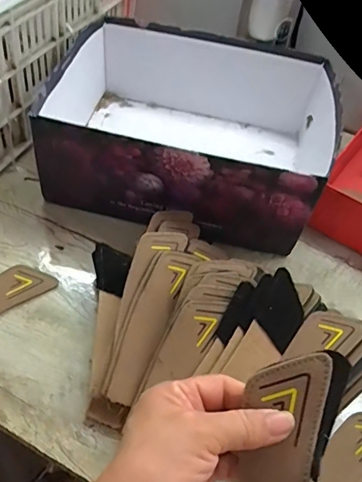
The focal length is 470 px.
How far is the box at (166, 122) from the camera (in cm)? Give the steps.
Endpoints: (39, 96), (333, 163)
Physical span ≈ 37.9 cm
Span in the image = √((333 - 39)² + (163 - 96)²) = 302 px
Distance = focal length · physical span / span in the image = 470 · 37.9 / 302 = 59.0 cm
